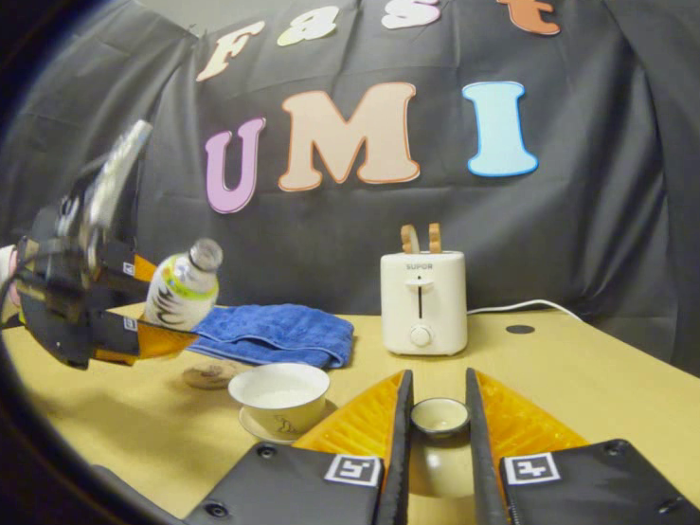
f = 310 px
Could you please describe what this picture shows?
A gripper holds a small cup over a table with a toaster, a blue towel and a white cup on a saucer, while another gripper on the left holds a bottle.
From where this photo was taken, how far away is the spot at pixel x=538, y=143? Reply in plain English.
The depth of the spot at pixel x=538, y=143 is 625 millimetres.
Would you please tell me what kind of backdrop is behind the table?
A black cloth backdrop with colorful letters on it hangs behind the table.
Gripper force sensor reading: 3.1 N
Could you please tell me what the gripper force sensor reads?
The gripper force sensor reads 3.1 N.
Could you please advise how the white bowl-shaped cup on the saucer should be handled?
Gently, keeping it upright.
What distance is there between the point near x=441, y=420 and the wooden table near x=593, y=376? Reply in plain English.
The wooden table near x=593, y=376 lies at a distance from the point near x=441, y=420 of about 331 millimetres.
